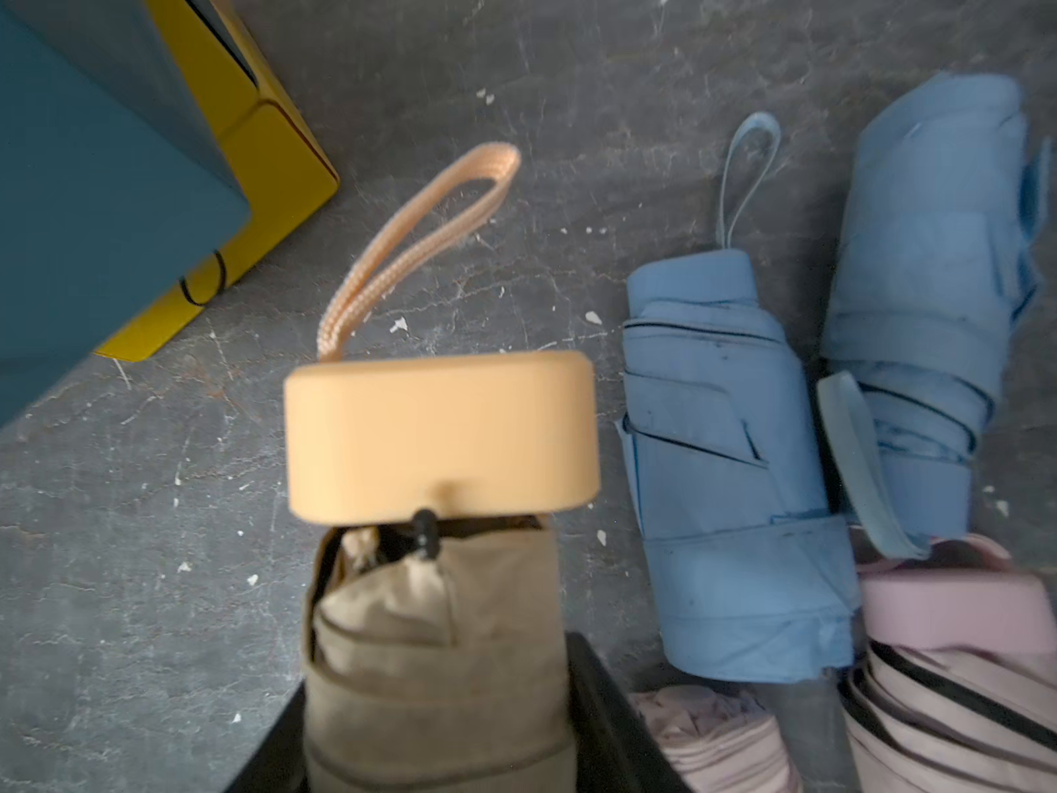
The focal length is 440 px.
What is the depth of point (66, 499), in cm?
31.6
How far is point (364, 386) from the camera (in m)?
0.064
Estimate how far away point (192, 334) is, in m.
0.306
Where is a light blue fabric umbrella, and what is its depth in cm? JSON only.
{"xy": [937, 279], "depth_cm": 15.5}
